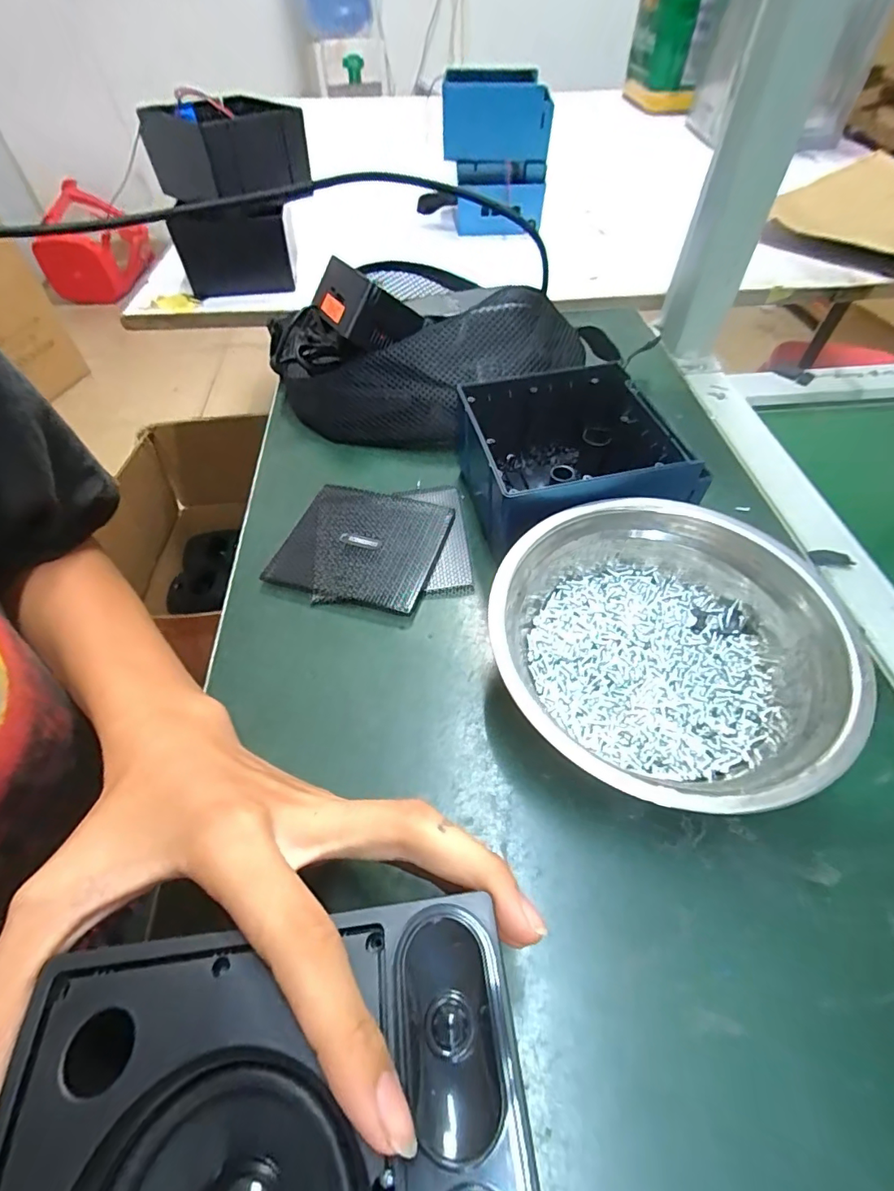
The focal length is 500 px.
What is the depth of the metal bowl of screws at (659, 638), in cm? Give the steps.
Opposite edges: (493, 660), (872, 660)
Real span ≈ 20.2 cm
Span in the image = 872 − 493 = 379 px
Depth = focal length × real span ÷ span in the image = 500 × 20.2 ÷ 379 = 26.6 cm
